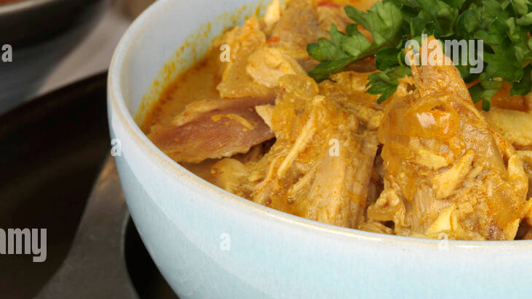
The width across the piece of meat in sauce at [448, 165] works out to 3.0 centimetres.
Of the pair the parsley garnish and the light blue ceramic bowl at [459, 288], the one farther out is the parsley garnish.
The piece of meat in sauce at [448, 165] appears at a camera distance of 33.3 centimetres.
